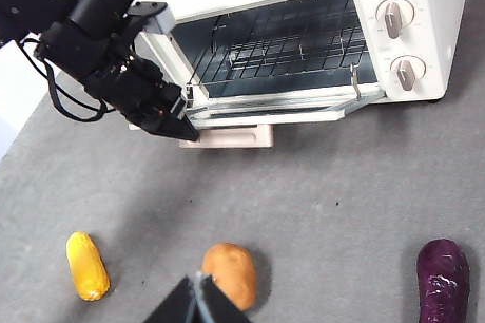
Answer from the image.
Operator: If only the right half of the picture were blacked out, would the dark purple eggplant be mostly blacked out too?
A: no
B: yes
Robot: B: yes
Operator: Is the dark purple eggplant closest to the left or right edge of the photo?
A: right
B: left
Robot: A: right
